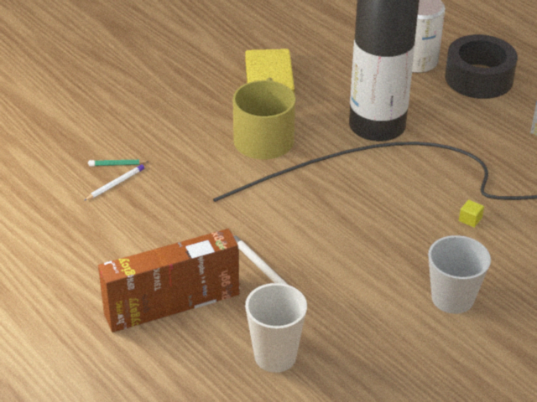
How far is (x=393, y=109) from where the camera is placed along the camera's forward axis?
178.3cm

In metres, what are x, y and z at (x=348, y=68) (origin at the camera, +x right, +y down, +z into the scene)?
(0.130, -0.216, 1.960)

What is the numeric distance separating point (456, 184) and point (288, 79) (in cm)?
32.6

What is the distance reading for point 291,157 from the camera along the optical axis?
1790 mm

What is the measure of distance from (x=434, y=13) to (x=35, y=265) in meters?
0.735

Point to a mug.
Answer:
(263, 130)

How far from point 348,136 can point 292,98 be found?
11.3 centimetres

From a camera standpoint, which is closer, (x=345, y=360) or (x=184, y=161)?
(x=345, y=360)

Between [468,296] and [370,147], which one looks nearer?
[468,296]

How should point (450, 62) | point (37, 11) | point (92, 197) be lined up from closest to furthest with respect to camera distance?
point (92, 197)
point (450, 62)
point (37, 11)

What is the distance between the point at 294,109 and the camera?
176.5 cm

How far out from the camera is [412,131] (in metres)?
1.838

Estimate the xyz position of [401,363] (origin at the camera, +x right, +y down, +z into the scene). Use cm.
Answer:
(16.5, 20.1, 149.5)

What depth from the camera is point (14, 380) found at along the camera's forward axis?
147.0cm

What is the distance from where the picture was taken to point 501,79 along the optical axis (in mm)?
1883

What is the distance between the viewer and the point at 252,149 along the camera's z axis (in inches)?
69.99

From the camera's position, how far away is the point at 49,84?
1.922m

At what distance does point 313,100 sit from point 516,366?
0.591 meters
